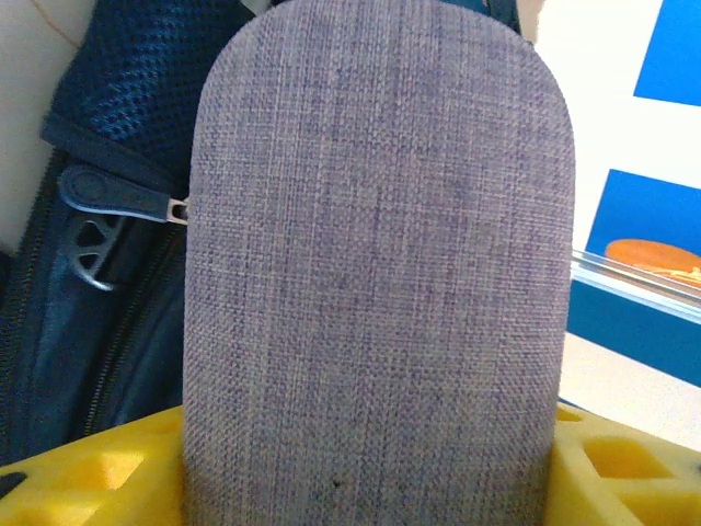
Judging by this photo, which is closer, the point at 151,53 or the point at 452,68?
the point at 452,68

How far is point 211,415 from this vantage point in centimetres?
6.5

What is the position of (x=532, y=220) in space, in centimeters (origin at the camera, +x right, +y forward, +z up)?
(2.7, 6.5, 0.6)

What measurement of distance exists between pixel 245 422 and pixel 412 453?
0.025m

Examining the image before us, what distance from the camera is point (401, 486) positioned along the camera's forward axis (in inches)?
2.47

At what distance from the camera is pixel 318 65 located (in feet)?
0.208

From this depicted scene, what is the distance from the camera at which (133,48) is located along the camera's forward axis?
0.122 meters

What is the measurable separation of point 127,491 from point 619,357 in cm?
82.2

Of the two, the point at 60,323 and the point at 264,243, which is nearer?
the point at 264,243

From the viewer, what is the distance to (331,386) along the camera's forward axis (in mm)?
62

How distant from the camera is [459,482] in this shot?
0.208ft

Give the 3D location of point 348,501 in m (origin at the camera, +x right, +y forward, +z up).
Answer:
(0.000, 0.062, -0.035)

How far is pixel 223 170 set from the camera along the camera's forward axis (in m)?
0.064

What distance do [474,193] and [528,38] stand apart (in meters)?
0.472

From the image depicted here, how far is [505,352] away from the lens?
64 millimetres

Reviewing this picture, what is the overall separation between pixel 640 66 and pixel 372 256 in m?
0.482

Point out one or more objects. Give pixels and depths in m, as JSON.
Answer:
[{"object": "grey pouch", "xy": [372, 252], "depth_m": 0.062}]
